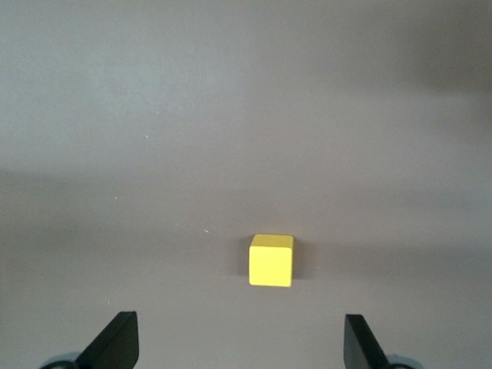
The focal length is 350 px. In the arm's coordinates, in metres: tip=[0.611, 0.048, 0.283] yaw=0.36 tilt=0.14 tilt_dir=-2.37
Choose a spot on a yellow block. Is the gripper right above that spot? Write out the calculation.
Yellow block: pixel (271, 260)
Where the gripper would land: (285, 202)
Error right in the picture: about -0.014 m
Error up in the picture: about -0.060 m
Picture right, in the arm's axes = (cos(yaw), sin(yaw)) = (cos(0.36), sin(0.36)) = (0.936, 0.352)
Picture up, in the arm's axes = (-sin(yaw), cos(yaw)) = (-0.352, 0.936)
Move = error right * picture right + error up * picture up = -0.014 * (0.936, 0.352) + (-0.060) * (-0.352, 0.936) = (0.008, -0.061) m
Target = tip + move = (0.611, 0.048) + (0.008, -0.061) = (0.619, -0.013) m
Distance to move = sqrt(0.008^2 + (-0.061)^2) = 0.062 m
Lined up (within 0.02 m)? 0.062 >= 0.02, so no
